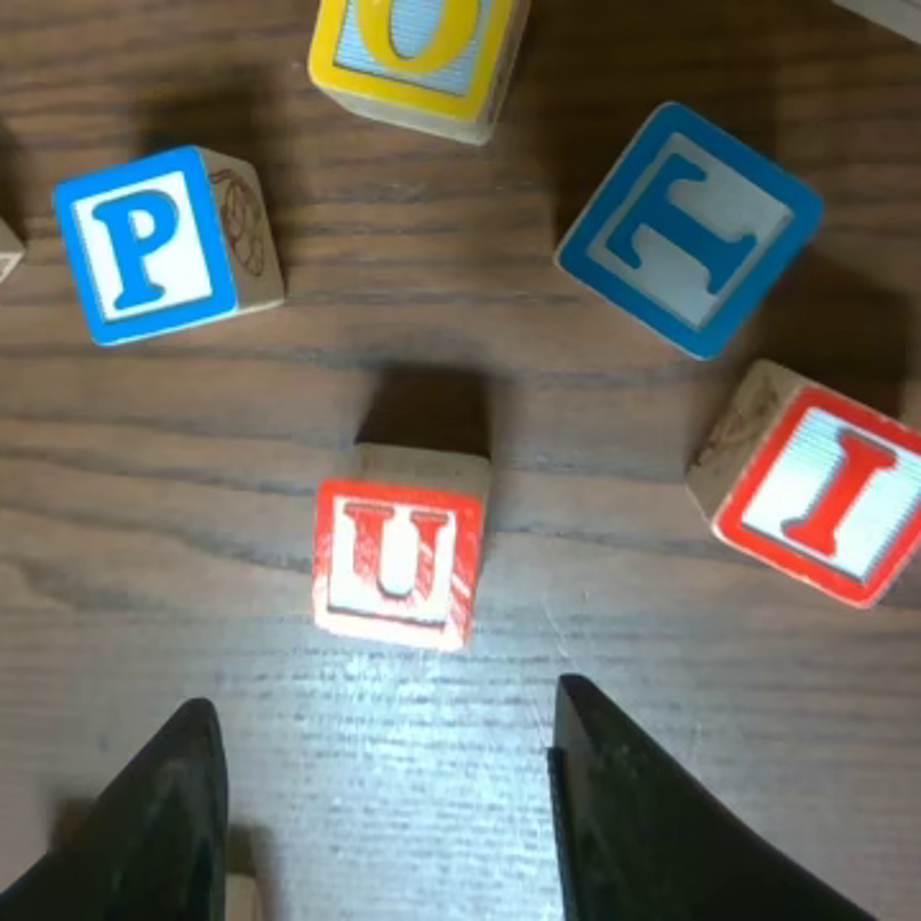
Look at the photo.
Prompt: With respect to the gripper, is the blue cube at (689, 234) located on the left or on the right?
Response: right

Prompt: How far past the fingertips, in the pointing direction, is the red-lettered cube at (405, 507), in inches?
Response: 2.4 in

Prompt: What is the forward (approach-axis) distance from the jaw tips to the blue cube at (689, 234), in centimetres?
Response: 6.1 cm

